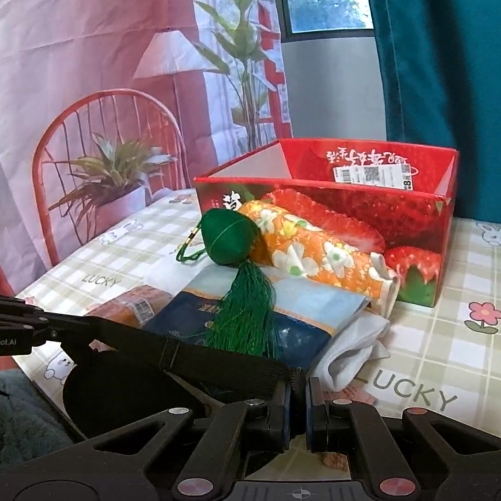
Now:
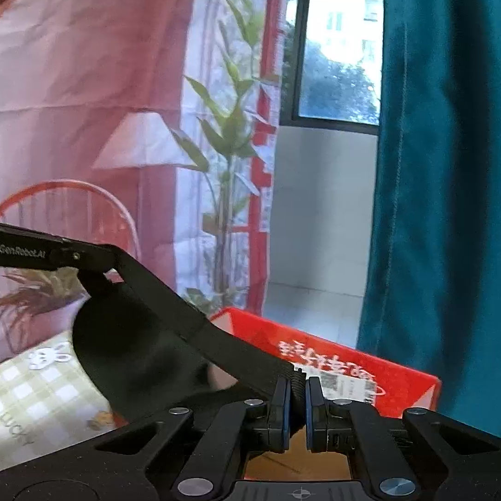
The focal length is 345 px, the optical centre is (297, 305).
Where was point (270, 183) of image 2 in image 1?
[283, 80]
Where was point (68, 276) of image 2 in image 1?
[126, 168]
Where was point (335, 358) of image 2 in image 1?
[373, 152]
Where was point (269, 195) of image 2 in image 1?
[285, 91]
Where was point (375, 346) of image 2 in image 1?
hidden
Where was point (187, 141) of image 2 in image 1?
[207, 51]
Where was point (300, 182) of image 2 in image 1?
[306, 90]
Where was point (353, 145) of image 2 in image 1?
[350, 48]
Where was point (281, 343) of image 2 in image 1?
[328, 153]
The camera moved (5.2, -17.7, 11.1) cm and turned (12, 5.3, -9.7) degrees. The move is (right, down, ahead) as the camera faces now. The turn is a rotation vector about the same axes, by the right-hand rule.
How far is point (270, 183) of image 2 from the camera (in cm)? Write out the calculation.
Match in image 1: (283, 80)
Lens distortion: too large to triangulate
Estimated depth: about 104.4 cm
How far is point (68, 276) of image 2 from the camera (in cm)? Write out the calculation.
Match in image 1: (126, 168)
Lens distortion: too large to triangulate
Estimated depth: about 57.5 cm
